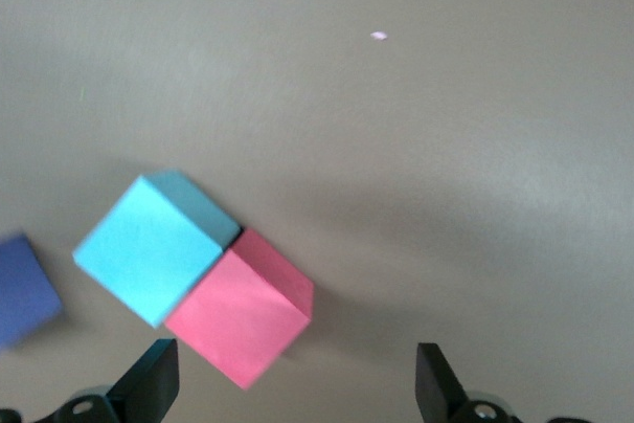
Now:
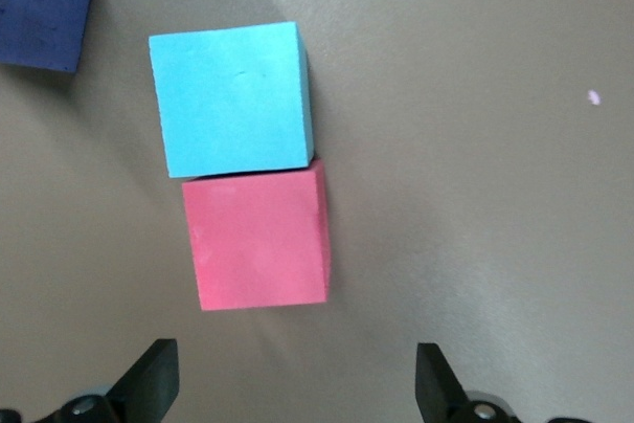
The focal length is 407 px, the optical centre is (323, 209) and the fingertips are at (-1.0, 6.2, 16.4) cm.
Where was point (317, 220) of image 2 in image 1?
[258, 275]
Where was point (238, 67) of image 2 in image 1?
[133, 230]
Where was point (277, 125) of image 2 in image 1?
[184, 242]
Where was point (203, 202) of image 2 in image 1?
[185, 325]
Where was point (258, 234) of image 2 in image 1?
[233, 314]
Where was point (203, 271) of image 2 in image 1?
[223, 365]
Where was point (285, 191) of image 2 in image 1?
[223, 276]
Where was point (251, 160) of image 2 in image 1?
[187, 275]
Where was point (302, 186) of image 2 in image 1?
[231, 264]
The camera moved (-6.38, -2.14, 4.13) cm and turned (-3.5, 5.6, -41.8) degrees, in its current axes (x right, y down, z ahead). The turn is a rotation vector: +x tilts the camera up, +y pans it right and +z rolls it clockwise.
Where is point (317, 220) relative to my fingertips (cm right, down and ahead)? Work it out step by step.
In image 1: (258, 275)
Lens distortion: small
With the camera's turn undone = (258, 275) rotated by (3.5, -5.6, 41.8) degrees = (201, 178)
Parallax in x = 201 − 317 = -116 px
Pixels from centre = 201 − 323 = -122 px
Depth = (focal length × move right − pixels from centre × move ahead) / parallax = (407 × (-6.38) − (-122) × 4.13) / (-116) = (-2596.66 − (-503.86)) / (-116) = -2092.8 / (-116) = 18.0 cm
Right of the camera = (x − centre x) × depth / focal length = (317 − 323) × 18.0 / 407 = -0.3 cm
Down from the camera = (y − centre y) × depth / focal length = (220 − 209) × 18.0 / 407 = 0.5 cm
Offset = (right, down, depth) − fingertips = (-0.3, 0.5, 18.0) − (-1.0, 6.2, 16.4) = (0.7, -5.7, 1.6) cm
Is that point where the fingertips would close? no
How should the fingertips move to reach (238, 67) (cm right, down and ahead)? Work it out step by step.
In image 1: (133, 230)
Lens distortion: small
With the camera's turn undone = (133, 230) rotated by (3.5, -5.6, 41.8) degrees = (130, 53)
Parallax in x = 130 − 238 = -108 px
Pixels from centre = 130 − 323 = -193 px
Depth = (focal length × move right − pixels from centre × move ahead) / parallax = (407 × (-6.38) − (-193) × 4.13) / (-108) = (-2596.66 − (-797.09)) / (-108) = -1799.57 / (-108) = 16.7 cm
Right of the camera = (x − centre x) × depth / focal length = (238 − 323) × 16.7 / 407 = -3.5 cm
Down from the camera = (y − centre y) × depth / focal length = (67 − 209) × 16.7 / 407 = -5.8 cm
Offset = (right, down, depth) − fingertips = (-3.5, -5.8, 16.7) − (-1.0, 6.2, 16.4) = (-2.5, -12.0, 0.3) cm
Is that point where the fingertips would close? no
